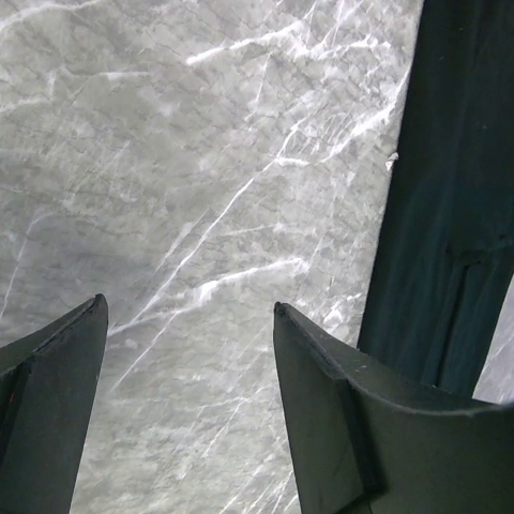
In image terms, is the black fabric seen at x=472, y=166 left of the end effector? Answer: No.
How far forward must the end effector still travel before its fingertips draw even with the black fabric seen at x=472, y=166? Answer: Approx. 0.243 m.
